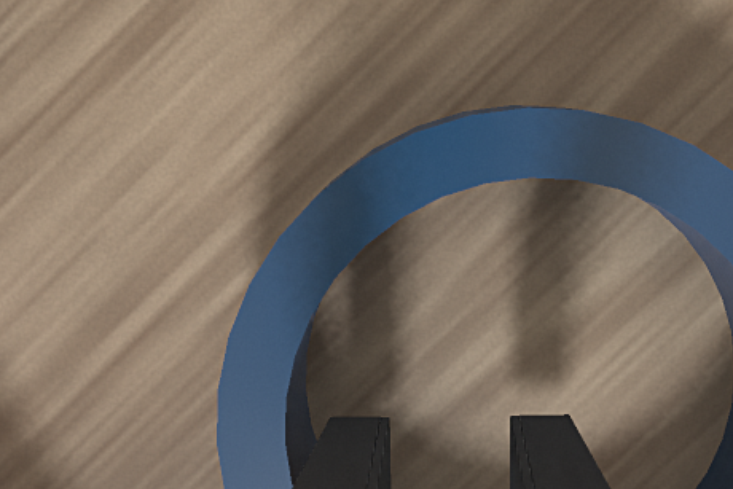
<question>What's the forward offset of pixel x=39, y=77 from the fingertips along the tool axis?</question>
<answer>0.6 inches</answer>
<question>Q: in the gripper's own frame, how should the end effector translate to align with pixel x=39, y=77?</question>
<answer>Left: 2.7 inches, then up: 2.4 inches</answer>
